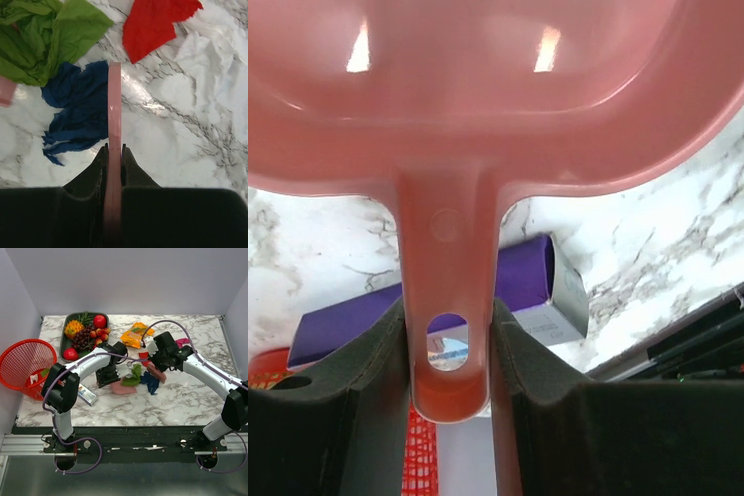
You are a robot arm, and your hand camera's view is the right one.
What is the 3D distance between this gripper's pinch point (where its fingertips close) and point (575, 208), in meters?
0.079

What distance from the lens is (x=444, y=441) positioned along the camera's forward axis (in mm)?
512

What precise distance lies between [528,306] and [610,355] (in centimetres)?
18.8

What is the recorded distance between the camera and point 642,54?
0.116 m

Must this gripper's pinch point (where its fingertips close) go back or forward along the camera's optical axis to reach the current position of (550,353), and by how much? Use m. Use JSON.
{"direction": "back", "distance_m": 0.057}

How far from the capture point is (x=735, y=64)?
94 mm

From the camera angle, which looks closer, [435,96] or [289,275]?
[435,96]

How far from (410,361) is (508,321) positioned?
30 millimetres

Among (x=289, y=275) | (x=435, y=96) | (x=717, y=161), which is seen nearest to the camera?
(x=435, y=96)

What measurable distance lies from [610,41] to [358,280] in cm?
18.7

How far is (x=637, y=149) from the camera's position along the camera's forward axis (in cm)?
10.5

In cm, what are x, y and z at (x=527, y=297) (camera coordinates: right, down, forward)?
(1.4, 2.3, 18.9)

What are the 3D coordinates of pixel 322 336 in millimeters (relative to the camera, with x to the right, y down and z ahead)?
(-111, 57, 251)

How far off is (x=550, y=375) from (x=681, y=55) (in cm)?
8.8

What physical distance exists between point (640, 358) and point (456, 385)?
0.950 ft

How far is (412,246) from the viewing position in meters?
0.102

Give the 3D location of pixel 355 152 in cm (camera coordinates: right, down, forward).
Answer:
(-3.6, -2.5, 10.3)

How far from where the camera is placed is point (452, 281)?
0.109 meters

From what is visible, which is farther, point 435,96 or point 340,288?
point 340,288

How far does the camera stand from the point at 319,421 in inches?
1.87

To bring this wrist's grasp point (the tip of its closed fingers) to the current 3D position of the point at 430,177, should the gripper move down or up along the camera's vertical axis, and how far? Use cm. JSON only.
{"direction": "up", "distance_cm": 3.8}

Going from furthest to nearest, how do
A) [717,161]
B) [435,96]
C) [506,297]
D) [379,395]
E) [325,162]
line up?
[506,297], [717,161], [435,96], [325,162], [379,395]

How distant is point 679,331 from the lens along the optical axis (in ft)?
1.075

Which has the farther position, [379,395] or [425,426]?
[425,426]

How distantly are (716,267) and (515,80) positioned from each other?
175mm

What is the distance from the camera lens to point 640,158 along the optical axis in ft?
0.335

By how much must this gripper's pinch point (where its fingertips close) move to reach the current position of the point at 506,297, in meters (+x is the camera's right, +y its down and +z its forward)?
(0.021, 0.004, 0.047)
